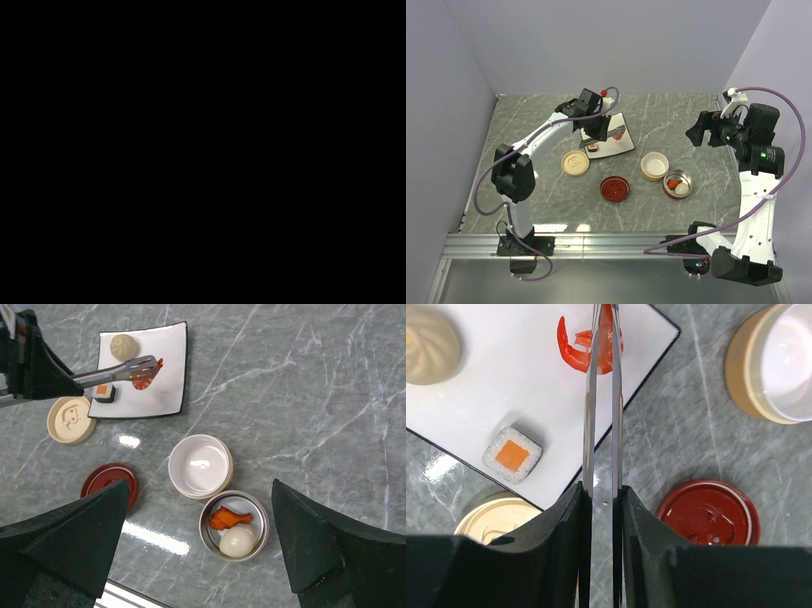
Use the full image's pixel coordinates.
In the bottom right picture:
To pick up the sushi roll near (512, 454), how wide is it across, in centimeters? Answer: Close to 4.1 centimeters.
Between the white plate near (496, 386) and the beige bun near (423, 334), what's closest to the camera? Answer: Closer: the beige bun
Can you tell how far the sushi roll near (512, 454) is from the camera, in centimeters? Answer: Maybe 23.5 centimeters.
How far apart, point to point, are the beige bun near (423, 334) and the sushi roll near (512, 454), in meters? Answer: Roughly 0.107 meters.
